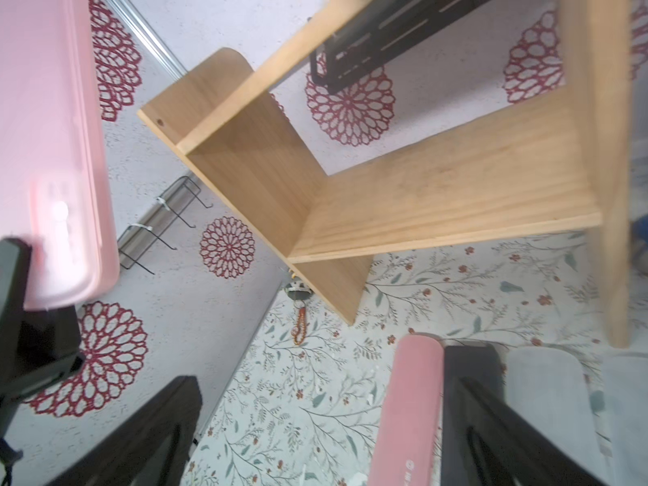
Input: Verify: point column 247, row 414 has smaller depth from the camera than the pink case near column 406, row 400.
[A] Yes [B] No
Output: B
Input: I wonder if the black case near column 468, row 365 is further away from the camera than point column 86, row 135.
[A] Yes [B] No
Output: A
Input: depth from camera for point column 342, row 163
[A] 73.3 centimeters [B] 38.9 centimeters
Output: A
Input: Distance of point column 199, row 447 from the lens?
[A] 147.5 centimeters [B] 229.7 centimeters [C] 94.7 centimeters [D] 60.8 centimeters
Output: D
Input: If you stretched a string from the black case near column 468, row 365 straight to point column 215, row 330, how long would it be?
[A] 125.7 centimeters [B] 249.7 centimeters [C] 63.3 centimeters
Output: C
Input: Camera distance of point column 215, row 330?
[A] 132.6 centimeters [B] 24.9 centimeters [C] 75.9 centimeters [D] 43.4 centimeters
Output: C
